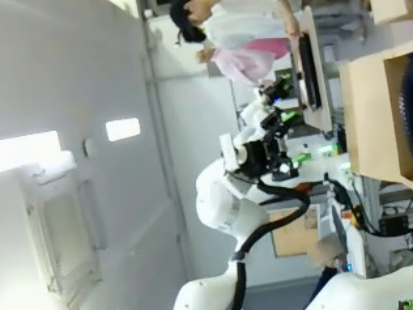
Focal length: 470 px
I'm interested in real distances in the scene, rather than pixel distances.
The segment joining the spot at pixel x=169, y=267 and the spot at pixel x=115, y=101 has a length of 5.9ft.
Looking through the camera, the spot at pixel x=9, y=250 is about 7.5ft away.
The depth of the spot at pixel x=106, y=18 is 14.5ft.
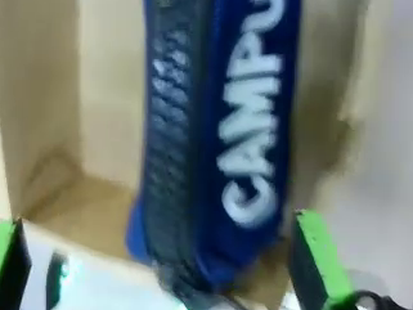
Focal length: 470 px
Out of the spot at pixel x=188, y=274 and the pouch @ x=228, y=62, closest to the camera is the pouch @ x=228, y=62.
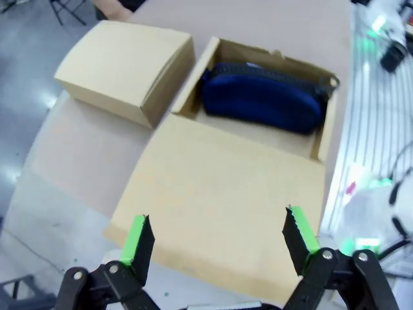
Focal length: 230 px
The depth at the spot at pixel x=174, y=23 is 1.8ft.
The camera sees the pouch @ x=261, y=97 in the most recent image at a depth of 1.2ft.
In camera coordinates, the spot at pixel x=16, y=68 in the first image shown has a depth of 8.8ft.
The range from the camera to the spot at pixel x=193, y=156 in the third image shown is 1.0ft.
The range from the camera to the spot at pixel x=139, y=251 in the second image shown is 0.8ft.
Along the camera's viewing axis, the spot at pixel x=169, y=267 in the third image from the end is 15.9ft out.
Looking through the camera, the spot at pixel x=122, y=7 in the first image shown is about 17.1ft away.
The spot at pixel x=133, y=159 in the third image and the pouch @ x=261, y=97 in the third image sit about 0.8ft from each other.
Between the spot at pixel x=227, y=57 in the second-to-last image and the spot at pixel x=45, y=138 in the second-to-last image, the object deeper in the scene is the spot at pixel x=45, y=138 in the second-to-last image.
